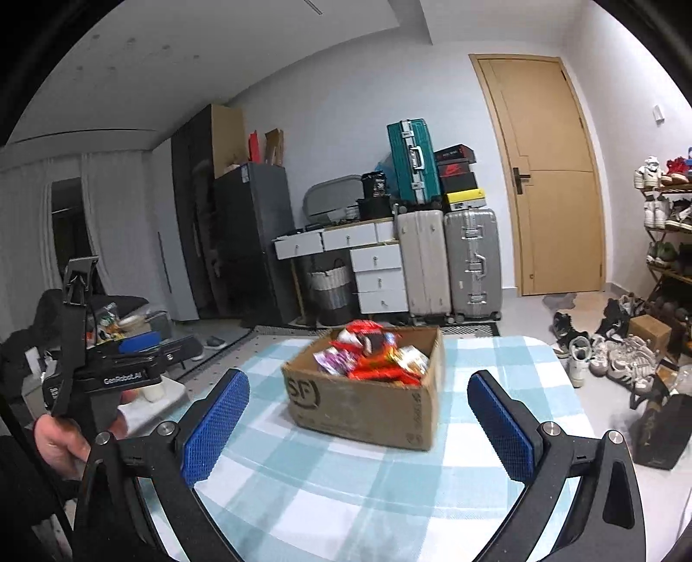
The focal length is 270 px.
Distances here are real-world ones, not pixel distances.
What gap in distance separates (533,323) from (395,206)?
4.392 ft

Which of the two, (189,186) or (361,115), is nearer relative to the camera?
(361,115)

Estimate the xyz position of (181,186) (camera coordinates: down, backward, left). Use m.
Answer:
(-1.558, -2.839, 2.460)

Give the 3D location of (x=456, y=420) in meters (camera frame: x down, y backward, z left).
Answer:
(0.191, -0.364, -0.153)

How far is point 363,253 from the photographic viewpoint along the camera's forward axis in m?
2.035

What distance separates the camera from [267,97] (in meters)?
2.496

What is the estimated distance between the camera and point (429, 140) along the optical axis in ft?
5.366

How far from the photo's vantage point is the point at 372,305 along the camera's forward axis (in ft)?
7.084

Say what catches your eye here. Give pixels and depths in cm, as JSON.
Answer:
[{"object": "checked worktop", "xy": [346, 497], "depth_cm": 26.8}]

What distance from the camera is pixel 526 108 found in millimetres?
1609

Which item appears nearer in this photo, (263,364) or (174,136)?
(263,364)

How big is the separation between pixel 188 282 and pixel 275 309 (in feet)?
5.545

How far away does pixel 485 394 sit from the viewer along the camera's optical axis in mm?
89

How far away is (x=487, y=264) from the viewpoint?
1657 mm

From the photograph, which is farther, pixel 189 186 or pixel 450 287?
pixel 189 186

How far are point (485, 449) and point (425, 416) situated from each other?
10.8cm

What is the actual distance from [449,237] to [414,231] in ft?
0.808

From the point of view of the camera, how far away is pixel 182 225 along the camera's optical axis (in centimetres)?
300.0
